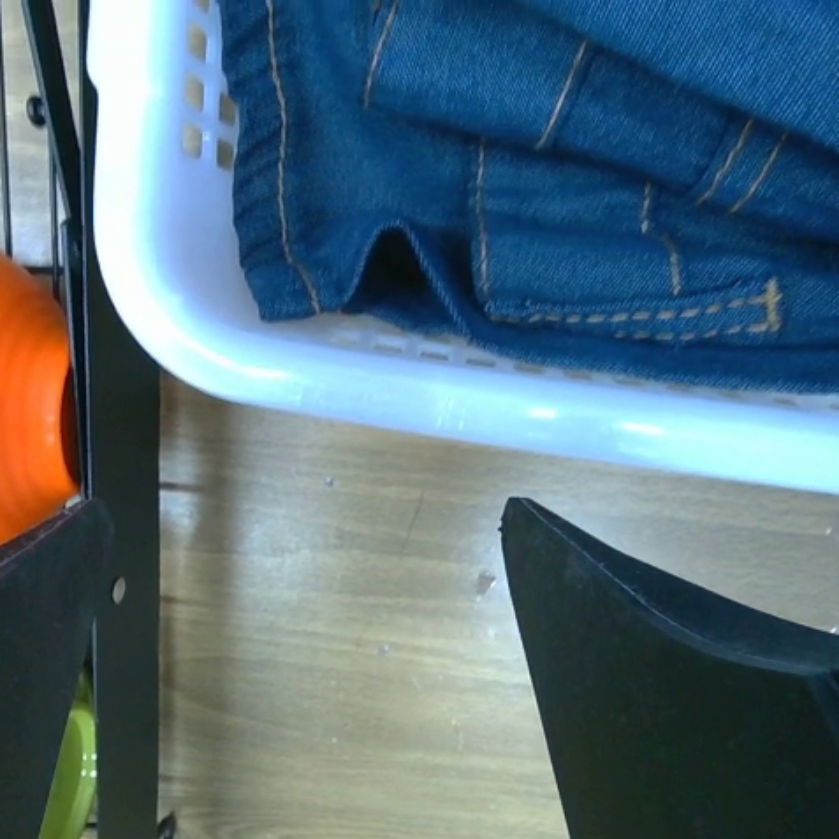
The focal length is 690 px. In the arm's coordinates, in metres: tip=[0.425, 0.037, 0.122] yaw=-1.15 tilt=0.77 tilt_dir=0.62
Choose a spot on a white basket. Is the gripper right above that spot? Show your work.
White basket: at (167, 122)
Spot straight below the gripper: (366, 446)
Gap right in the picture: about -0.028 m
Gap up in the picture: about 0.084 m
Picture right, in the arm's axes = (cos(yaw), sin(yaw)) = (cos(-1.15), sin(-1.15)) = (0.408, -0.913)
Picture up, in the arm's axes = (-sin(yaw), cos(yaw)) = (0.913, 0.408)
Move = gap right * picture right + gap up * picture up = -0.028 * (0.408, -0.913) + 0.084 * (0.913, 0.408) = (0.065, 0.060) m
Target = tip + move = (0.425, 0.037) + (0.065, 0.060) = (0.490, 0.097) m
Length of the move = sqrt(0.065^2 + 0.060^2) = 0.088 m
Lined up (within 0.02 m)? 0.088 >= 0.02, so no
